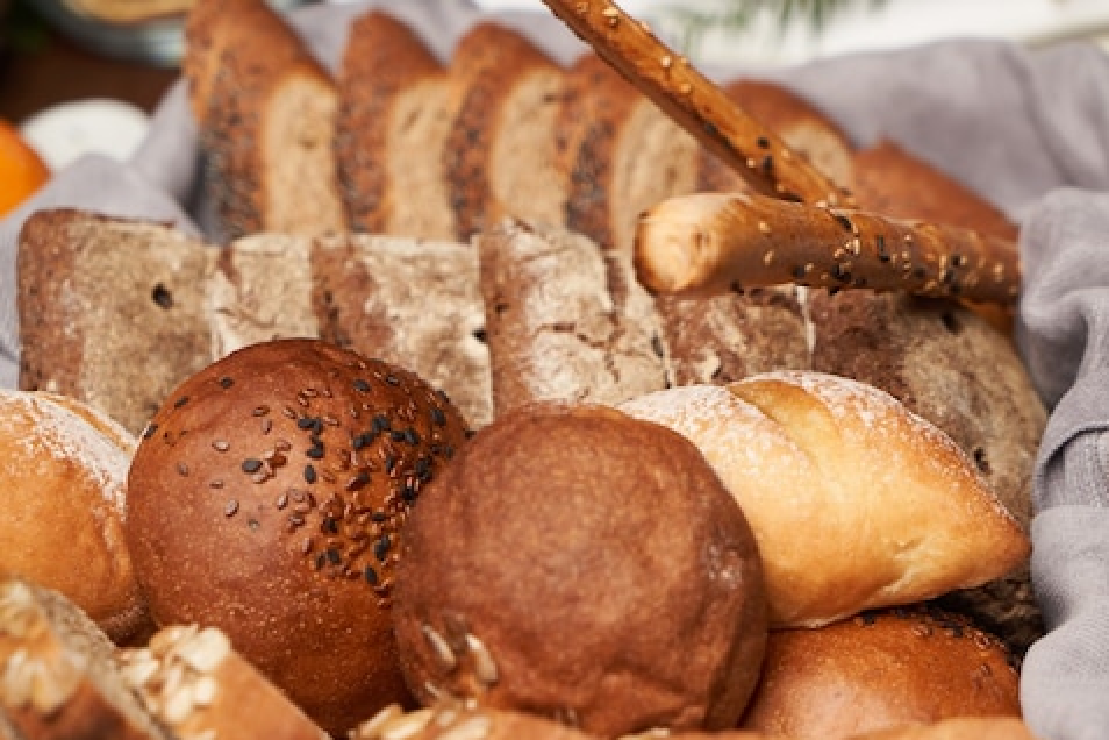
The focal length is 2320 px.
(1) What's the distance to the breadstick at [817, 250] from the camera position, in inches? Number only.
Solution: 21.8
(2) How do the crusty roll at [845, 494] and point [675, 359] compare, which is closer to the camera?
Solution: crusty roll at [845, 494]
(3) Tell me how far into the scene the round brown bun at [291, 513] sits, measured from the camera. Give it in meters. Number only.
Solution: 0.519
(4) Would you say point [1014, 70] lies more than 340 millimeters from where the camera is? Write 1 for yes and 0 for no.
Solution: 1
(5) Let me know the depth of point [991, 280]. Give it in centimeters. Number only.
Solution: 63.3
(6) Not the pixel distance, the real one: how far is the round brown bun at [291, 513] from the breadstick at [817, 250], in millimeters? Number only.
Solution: 139
